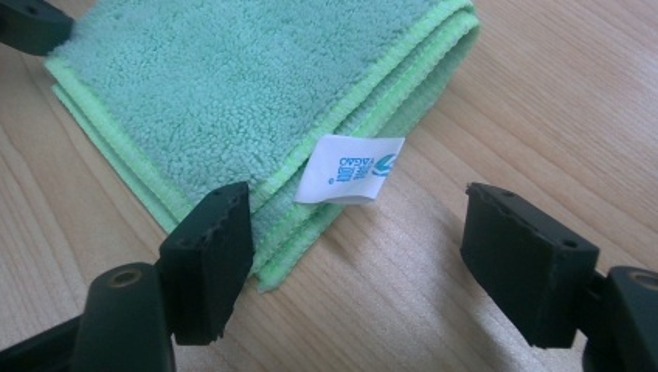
From the camera's point of view, which is nearer: the spot at pixel (x=208, y=338) or the spot at pixel (x=348, y=270)?
A) the spot at pixel (x=208, y=338)
B) the spot at pixel (x=348, y=270)
Answer: A
From the camera's point of view, which is nearer: the spot at pixel (x=301, y=55) or the spot at pixel (x=155, y=316)?
A) the spot at pixel (x=155, y=316)
B) the spot at pixel (x=301, y=55)
Answer: A
From the camera's point of view, which is nearer: the spot at pixel (x=401, y=349) or the spot at pixel (x=561, y=245)?
A) the spot at pixel (x=401, y=349)
B) the spot at pixel (x=561, y=245)
Answer: B
Could you work out the distance between the spot at pixel (x=348, y=270) and the spot at pixel (x=155, y=316)?
A) 6.3 centimeters
B) 11.6 centimeters
C) 21.6 centimeters
D) 3.4 centimeters
Answer: A
How far is the spot at pixel (x=467, y=241) from where the picture was taken?
A) 9.3 centimeters
B) 5.7 centimeters
Answer: A
Now find how far the spot at pixel (x=401, y=349) is from the spot at pixel (x=208, y=338).
A) 8.7 centimeters
B) 5.6 centimeters
Answer: B
